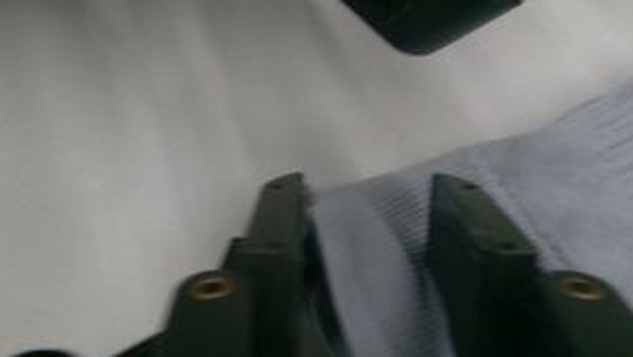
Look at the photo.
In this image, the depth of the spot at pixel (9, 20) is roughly 14 cm.
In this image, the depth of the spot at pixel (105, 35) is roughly 14 cm.
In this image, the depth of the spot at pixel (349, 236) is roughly 9 cm.
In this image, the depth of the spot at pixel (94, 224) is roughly 11 cm.
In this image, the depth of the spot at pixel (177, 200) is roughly 12 cm.
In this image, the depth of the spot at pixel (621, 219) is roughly 10 cm.
